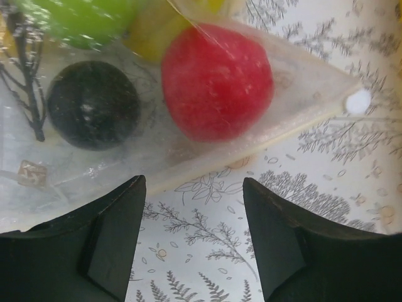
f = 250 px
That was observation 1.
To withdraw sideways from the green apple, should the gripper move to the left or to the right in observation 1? Right
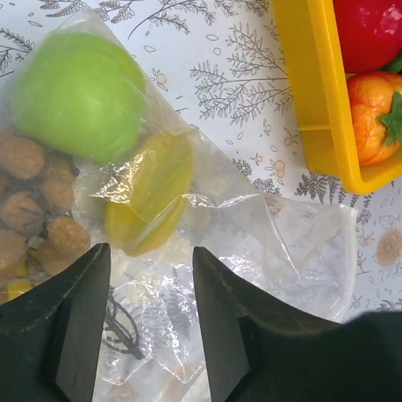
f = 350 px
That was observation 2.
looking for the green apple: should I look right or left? Left
